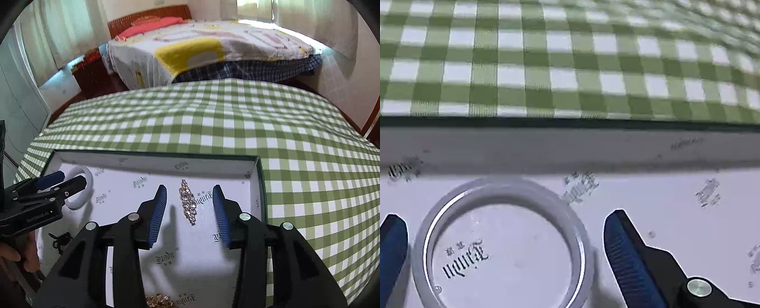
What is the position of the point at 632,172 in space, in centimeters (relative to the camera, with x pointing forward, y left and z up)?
(16.8, -3.1, -0.9)

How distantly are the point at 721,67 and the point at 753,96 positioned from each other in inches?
1.38

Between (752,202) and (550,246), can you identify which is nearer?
(550,246)

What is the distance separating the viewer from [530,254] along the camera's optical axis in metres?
0.14

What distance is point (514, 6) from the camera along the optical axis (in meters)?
0.22

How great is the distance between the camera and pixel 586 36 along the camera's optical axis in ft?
0.69

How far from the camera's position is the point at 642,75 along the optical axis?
20.5 centimetres

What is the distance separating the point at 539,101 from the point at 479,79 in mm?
35

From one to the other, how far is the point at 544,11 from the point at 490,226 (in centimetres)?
15.1

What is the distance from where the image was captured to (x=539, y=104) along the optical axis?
179mm

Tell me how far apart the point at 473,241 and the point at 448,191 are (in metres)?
0.03

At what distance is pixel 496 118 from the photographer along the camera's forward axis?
0.421 ft

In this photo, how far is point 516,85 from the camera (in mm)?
181

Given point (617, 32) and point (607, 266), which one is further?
point (617, 32)

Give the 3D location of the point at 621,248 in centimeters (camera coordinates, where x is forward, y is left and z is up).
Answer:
(10.9, -1.7, -3.0)

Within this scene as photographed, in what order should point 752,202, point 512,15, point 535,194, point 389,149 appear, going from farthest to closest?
point 512,15 → point 752,202 → point 535,194 → point 389,149

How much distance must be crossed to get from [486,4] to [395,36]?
6.6 cm

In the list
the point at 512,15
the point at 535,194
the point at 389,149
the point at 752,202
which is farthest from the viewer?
the point at 512,15

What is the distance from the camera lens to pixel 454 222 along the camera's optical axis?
134 mm

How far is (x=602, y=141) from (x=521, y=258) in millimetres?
58

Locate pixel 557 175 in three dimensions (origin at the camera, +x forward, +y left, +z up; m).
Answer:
(0.157, 0.006, -0.009)

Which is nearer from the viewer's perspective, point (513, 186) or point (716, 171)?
point (513, 186)

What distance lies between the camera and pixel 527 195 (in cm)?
14.5
